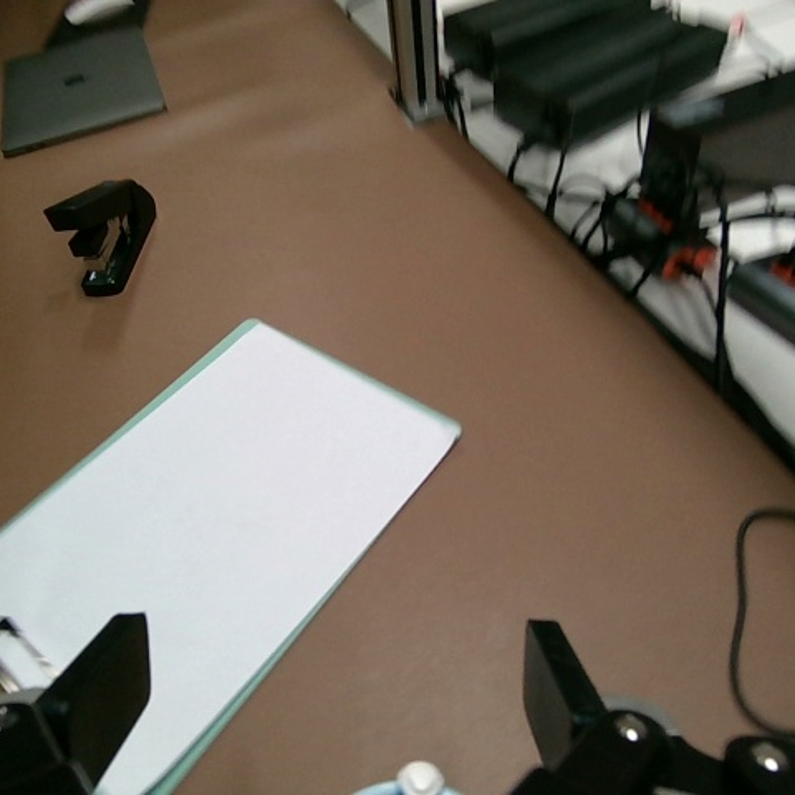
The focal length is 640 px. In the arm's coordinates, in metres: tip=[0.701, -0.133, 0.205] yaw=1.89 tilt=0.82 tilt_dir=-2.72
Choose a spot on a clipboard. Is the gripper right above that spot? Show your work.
Clipboard: at (224, 512)
Going straight down, the gripper lands at: (408, 778)
Error right in the image ≈ -0.118 m
Error up in the image ≈ 0.162 m
Image right, in the arm's axes = (cos(yaw), sin(yaw)) = (cos(1.89), sin(1.89)) = (-0.314, 0.949)
Image up, in the arm's axes = (-sin(yaw), cos(yaw)) = (-0.949, -0.314)
Move = error right * image right + error up * image up = -0.118 * (-0.314, 0.949) + 0.162 * (-0.949, -0.314) = (-0.117, -0.163) m
Goal = tip + move = (0.701, -0.133) + (-0.117, -0.163) = (0.584, -0.296) m
Length of the move = sqrt((-0.117)^2 + (-0.163)^2) = 0.201 m
Lined up (within 0.02 m)? 0.201 >= 0.02, so no
